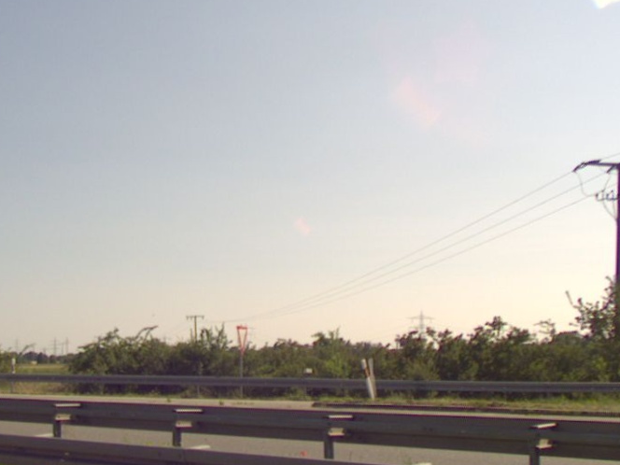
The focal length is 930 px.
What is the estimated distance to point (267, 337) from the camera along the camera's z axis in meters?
38.0

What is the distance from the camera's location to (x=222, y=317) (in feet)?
125

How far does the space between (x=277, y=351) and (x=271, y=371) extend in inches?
45.6

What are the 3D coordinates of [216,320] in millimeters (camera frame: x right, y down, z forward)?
(-3867, 3523, 38032)

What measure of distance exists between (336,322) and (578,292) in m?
9.38

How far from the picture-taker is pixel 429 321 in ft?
122

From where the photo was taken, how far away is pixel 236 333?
33.3 metres

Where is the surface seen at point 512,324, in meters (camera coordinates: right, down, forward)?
(7.77, 3.58, 37.77)

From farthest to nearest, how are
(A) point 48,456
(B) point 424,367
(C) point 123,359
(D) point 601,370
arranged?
(C) point 123,359
(D) point 601,370
(B) point 424,367
(A) point 48,456

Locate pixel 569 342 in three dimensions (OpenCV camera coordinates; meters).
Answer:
(9.52, 4.09, 36.36)

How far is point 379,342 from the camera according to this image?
36.8m

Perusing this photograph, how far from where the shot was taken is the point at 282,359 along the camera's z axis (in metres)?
40.1

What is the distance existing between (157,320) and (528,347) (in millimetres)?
14954

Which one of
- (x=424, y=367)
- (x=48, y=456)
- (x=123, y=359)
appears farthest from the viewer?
(x=123, y=359)

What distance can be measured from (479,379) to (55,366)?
19.5 meters

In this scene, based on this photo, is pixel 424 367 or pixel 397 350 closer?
pixel 424 367

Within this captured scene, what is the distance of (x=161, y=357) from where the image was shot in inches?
1454

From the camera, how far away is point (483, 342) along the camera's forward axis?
3651cm

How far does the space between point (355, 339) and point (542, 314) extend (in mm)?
7408

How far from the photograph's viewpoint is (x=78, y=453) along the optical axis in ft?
25.6

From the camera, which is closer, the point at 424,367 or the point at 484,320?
the point at 424,367

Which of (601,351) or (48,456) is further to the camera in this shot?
(601,351)

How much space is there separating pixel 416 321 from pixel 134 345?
11487 mm
